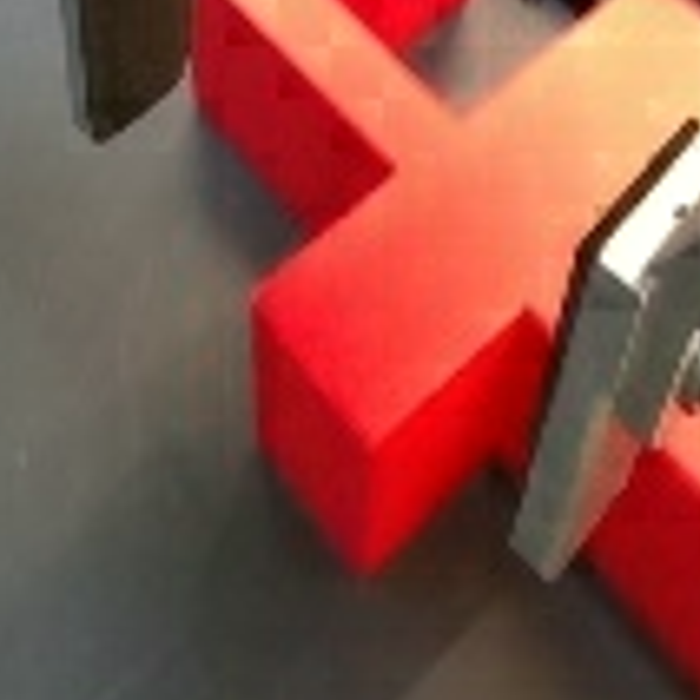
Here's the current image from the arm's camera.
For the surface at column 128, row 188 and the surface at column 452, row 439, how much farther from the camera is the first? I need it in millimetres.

45 mm

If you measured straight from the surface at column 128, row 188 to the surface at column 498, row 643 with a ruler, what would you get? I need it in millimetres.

107 mm

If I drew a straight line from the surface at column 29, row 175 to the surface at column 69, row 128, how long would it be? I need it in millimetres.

13 mm

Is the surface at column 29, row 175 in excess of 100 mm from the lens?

yes

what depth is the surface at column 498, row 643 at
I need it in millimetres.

174 mm

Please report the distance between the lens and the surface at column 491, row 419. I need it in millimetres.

184 mm

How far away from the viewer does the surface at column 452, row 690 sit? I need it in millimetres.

169 mm

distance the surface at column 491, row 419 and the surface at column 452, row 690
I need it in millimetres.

37 mm

